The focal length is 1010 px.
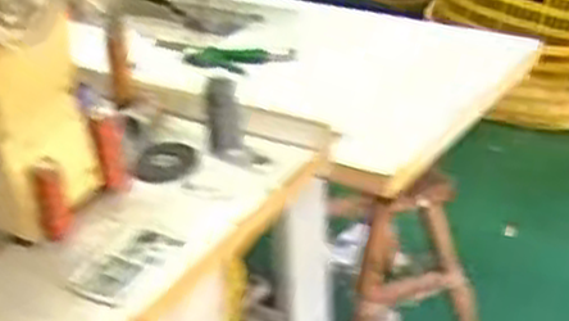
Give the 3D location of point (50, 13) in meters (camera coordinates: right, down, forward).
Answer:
(-0.258, -0.162, 1.096)

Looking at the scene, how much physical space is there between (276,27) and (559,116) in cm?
94.2

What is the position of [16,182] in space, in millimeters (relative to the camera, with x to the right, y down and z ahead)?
(-315, 27, 1169)

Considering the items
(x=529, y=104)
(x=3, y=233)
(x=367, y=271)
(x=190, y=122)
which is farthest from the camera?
(x=529, y=104)

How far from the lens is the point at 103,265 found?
46.32 inches

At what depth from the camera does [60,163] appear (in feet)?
3.933

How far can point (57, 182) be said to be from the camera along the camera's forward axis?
1196 mm

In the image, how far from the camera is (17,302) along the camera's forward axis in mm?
1120

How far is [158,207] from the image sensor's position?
1.258 m

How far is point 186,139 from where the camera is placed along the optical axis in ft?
4.537

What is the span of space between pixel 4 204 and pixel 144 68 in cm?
43.4

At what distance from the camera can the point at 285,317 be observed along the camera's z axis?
2186mm

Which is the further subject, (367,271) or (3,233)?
(367,271)

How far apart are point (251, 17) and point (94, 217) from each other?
70.0 cm

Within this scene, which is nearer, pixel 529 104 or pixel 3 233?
pixel 3 233

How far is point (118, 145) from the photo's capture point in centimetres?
131.5

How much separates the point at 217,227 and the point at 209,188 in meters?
0.076

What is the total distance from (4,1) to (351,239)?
3.992 ft

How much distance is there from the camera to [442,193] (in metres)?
1.734

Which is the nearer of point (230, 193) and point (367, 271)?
point (230, 193)

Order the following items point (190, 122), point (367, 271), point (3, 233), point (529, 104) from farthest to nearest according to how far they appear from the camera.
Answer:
point (529, 104) → point (367, 271) → point (190, 122) → point (3, 233)

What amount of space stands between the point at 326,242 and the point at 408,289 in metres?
0.261

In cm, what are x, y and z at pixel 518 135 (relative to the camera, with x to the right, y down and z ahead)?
(53.7, -5.9, 242.7)
